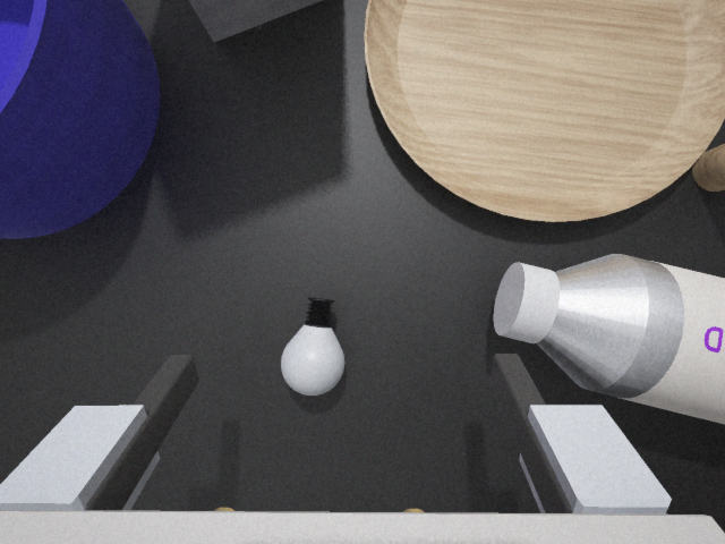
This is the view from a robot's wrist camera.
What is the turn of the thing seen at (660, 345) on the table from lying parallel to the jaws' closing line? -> 14°.
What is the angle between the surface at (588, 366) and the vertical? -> 30°.
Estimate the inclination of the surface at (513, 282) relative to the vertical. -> 0°.
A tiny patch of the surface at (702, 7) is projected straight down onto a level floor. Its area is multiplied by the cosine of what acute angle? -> 33°.
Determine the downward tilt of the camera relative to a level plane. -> 87°.
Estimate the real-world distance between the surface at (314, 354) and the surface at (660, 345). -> 12.1 centimeters.
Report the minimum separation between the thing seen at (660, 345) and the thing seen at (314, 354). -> 6.4 centimeters.
